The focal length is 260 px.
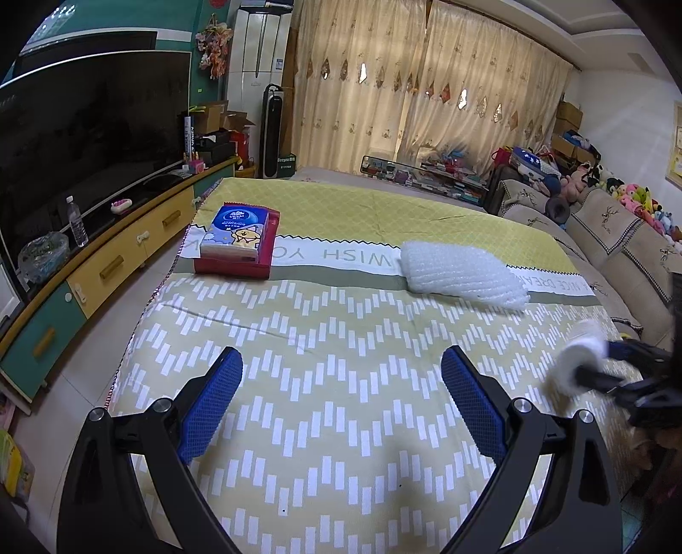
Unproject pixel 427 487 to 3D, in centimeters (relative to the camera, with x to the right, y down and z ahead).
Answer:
(5.1, 11.7, 10.8)

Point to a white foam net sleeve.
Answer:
(463, 273)

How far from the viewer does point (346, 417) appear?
14.1 cm

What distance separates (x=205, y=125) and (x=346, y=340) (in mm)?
1967

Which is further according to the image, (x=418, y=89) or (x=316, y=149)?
(x=316, y=149)

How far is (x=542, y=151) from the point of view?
188.1cm

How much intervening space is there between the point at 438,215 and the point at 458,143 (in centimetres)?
266.4

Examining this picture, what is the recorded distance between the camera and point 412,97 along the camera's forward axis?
2.135 meters

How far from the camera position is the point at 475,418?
7.5 cm

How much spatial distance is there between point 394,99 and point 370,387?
2857 mm

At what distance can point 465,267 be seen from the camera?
0.241 meters

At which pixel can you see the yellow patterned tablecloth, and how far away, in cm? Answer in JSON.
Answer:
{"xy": [341, 448], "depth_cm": 12.6}

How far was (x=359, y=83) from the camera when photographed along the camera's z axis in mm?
2100

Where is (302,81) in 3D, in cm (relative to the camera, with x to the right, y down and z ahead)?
(-36.8, -206.0, 211.4)

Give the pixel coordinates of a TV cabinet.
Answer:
[107,264]

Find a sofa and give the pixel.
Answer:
[618, 243]

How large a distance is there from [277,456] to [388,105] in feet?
9.552

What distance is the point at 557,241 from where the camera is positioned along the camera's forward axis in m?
1.216

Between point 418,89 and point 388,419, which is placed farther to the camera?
point 418,89

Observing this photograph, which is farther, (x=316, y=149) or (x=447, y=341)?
(x=316, y=149)

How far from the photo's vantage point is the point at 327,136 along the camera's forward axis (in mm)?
2473

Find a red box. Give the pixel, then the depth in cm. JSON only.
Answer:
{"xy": [266, 257], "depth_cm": 22.4}

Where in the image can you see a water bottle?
(77, 222)
